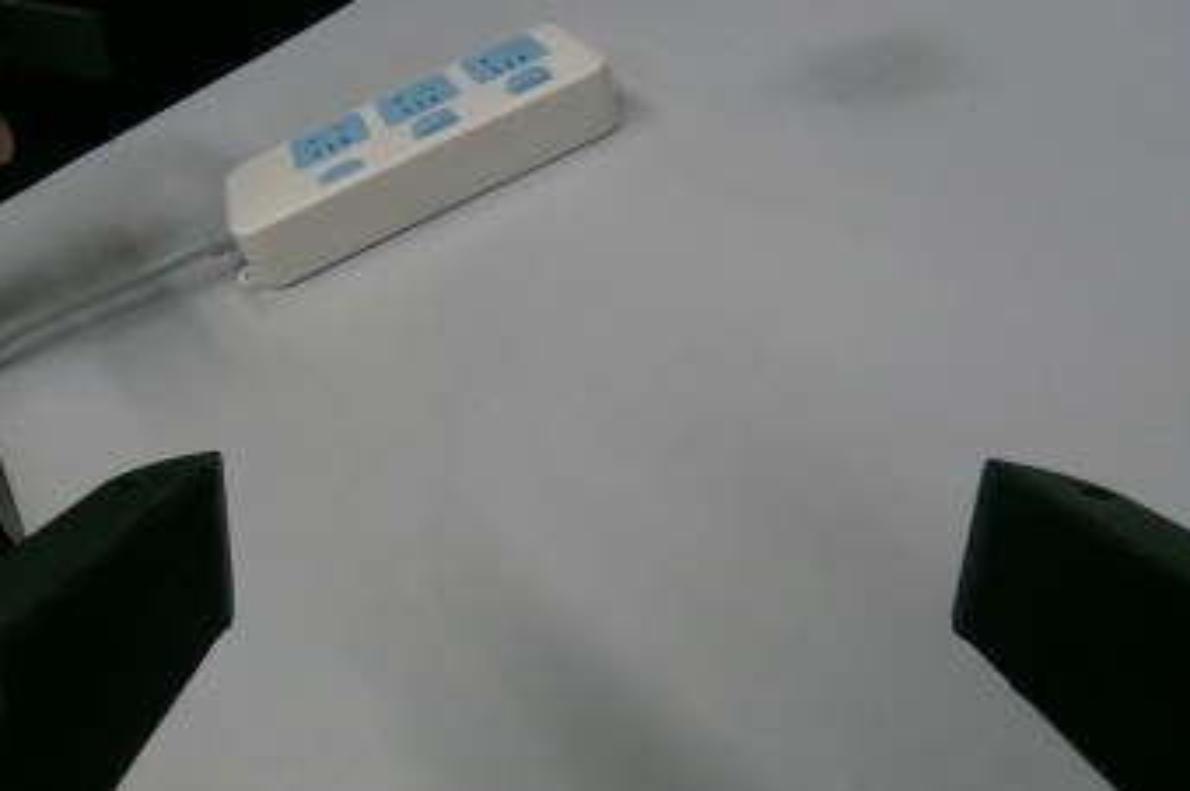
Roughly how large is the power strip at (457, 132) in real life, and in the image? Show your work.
Physical span ~ 15.9 cm
Endpoints: (236, 237), (606, 62)
Apparent span = sqrt((606 - 236)**2 + (237 - 62)**2) = 409 px
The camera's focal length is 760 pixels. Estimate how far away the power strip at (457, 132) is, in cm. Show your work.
Depth = focal length * physical span / apparent span = 760 * 15.9 / 409 = 29.5 cm
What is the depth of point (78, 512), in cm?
8.0
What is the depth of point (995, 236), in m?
0.21
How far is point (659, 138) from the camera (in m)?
0.30
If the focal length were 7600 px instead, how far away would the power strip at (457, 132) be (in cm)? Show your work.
Depth = focal length * physical span / apparent span = 7600 * 15.9 / 409 = 295.5 cm
